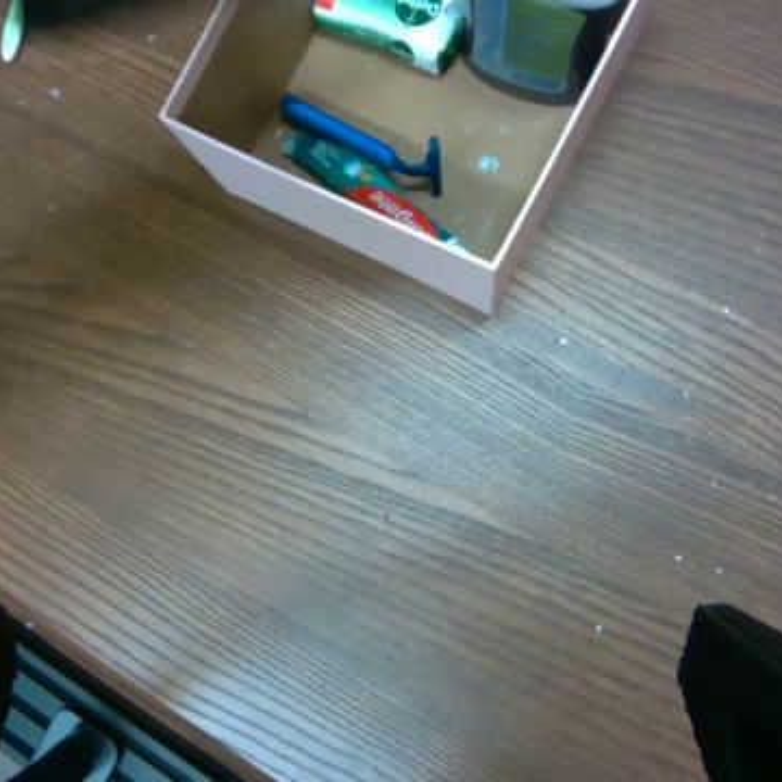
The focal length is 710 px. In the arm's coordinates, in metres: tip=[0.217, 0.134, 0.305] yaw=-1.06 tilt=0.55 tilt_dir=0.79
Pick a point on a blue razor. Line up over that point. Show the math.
Blue razor: pixel (303, 111)
Going straight down, the gripper lands at: (432, 504)
Offset right in the picture ≈ -0.076 m
Offset up in the picture ≈ 0.235 m
Picture right, in the arm's axes = (cos(yaw), sin(yaw)) = (cos(-1.06), sin(-1.06)) = (0.489, -0.872)
Picture up, in the arm's axes = (-sin(yaw), cos(yaw)) = (0.872, 0.489)
Move = offset right × picture right + offset up × picture up = -0.076 × (0.489, -0.872) + 0.235 × (0.872, 0.489) = (0.168, 0.181) m
Target = tip + move = (0.217, 0.134) + (0.168, 0.181) = (0.385, 0.315) m
Distance to move = √(0.168² + 0.181²) = 0.247 m
Lined up before the move (within 0.02 m)? 0.247 ≥ 0.02, so no
